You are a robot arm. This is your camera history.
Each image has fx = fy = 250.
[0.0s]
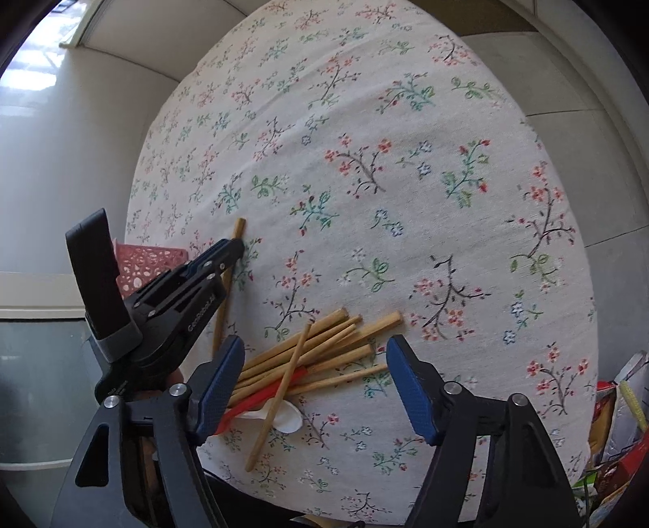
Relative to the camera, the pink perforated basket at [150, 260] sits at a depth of 24 centimetres.
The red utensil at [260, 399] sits 20 centimetres from the camera.
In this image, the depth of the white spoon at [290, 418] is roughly 20 centimetres.
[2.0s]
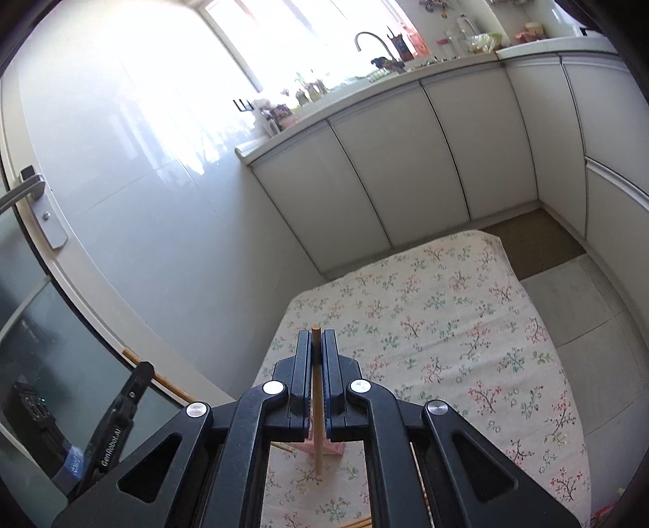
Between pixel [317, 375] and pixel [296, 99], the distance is 163 centimetres.
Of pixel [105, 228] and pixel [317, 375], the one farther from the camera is pixel [105, 228].
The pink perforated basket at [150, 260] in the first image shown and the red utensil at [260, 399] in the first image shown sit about 19 centimetres from each other.
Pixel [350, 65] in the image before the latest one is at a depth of 18 centimetres.
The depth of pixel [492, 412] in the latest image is 25 centimetres.
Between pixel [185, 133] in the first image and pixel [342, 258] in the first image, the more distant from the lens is pixel [185, 133] in the first image.
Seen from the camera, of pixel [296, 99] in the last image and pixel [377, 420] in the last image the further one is pixel [296, 99] in the last image.
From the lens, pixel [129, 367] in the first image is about 11 centimetres away.
